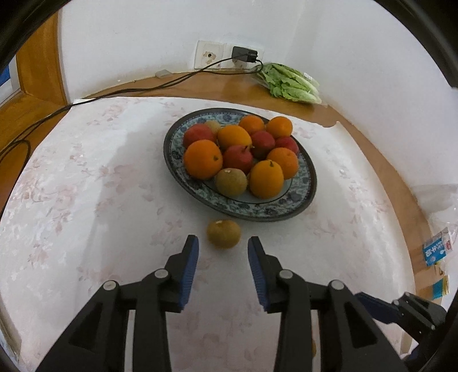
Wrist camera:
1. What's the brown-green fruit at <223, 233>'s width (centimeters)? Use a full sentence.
A grasp on the brown-green fruit at <223, 233> requires a jaw opening of about 2.4 centimeters.
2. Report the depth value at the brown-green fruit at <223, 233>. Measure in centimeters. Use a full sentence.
Along the camera's viewing axis, the brown-green fruit at <223, 233> is 11.9 centimeters out.
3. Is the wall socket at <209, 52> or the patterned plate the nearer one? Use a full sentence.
Between the patterned plate and the wall socket at <209, 52>, the nearer to the camera turns out to be the patterned plate.
